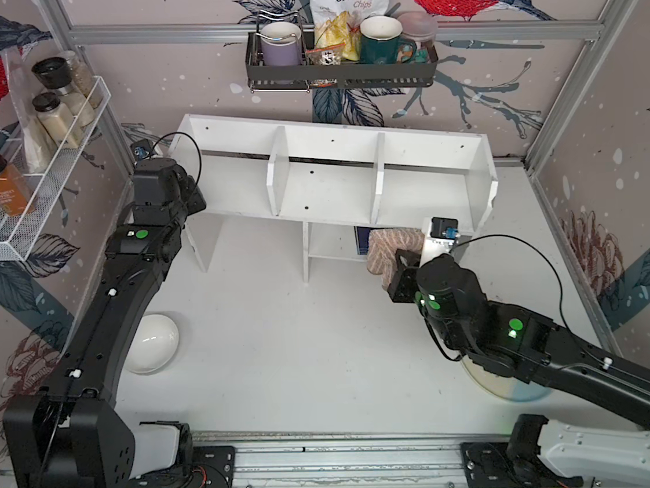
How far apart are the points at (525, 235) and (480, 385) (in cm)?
42.9
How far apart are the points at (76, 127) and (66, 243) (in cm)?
30.1
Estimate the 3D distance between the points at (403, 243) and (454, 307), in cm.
21.2
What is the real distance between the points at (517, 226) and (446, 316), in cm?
67.6
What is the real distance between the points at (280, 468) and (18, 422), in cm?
50.9
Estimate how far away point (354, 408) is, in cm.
82.5
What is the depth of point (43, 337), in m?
0.872
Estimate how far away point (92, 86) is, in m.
0.882
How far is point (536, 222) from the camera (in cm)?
111.6
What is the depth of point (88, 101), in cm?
85.9
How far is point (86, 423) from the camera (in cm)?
38.8
